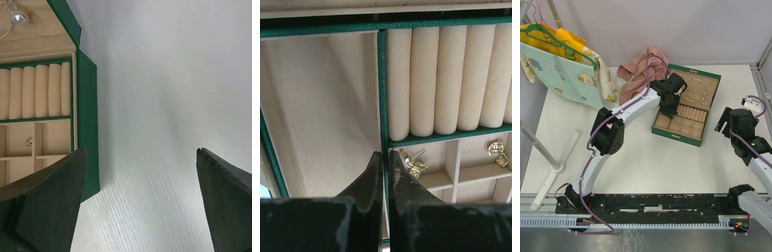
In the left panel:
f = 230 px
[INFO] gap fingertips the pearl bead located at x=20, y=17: 7.4 inches
